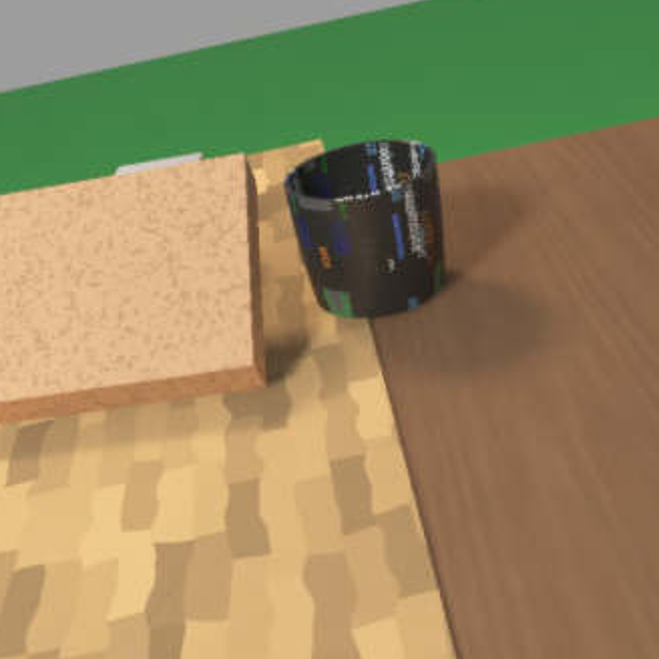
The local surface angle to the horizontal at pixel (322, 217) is 89°.
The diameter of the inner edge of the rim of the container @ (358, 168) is 85 mm.
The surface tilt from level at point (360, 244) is 88°.
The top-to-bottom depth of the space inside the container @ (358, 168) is 75 mm.
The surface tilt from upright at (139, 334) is 57°.
